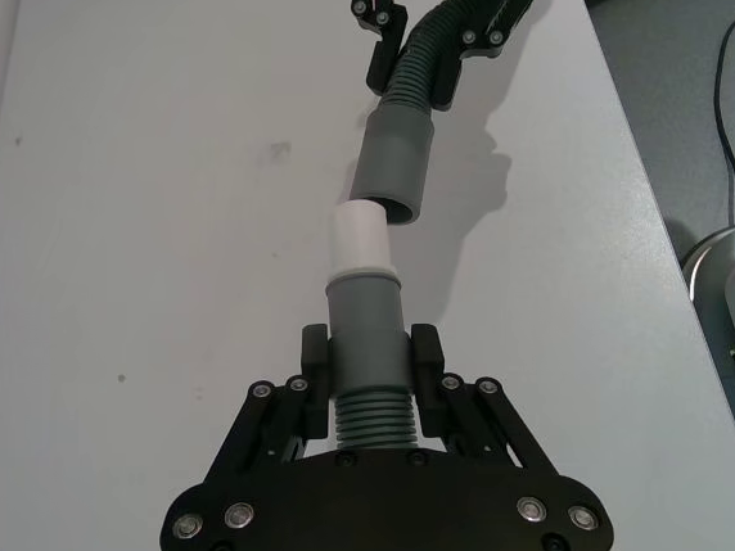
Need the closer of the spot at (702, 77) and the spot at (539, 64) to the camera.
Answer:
spot at (539, 64)
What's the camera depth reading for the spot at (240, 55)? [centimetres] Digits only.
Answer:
37.1
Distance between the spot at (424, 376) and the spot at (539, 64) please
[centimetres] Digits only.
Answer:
20.7
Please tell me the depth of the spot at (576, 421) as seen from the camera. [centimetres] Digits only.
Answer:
22.5
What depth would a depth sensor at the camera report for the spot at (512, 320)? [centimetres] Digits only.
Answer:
24.9
